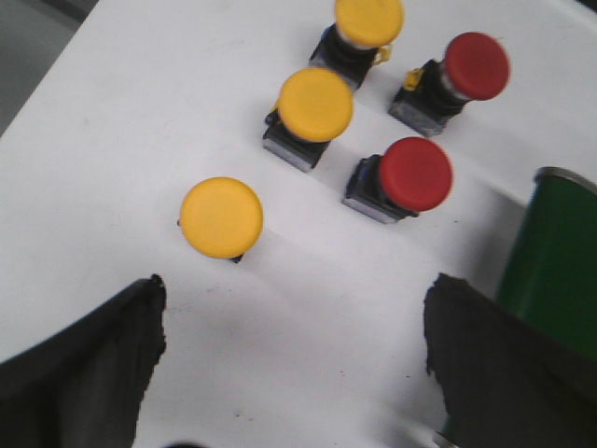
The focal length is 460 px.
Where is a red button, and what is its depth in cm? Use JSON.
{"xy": [415, 168], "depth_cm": 23.3}
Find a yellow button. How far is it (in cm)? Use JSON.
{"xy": [220, 221], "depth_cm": 20.9}
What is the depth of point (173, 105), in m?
0.289
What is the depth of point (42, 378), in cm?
6.7
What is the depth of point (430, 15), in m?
0.335
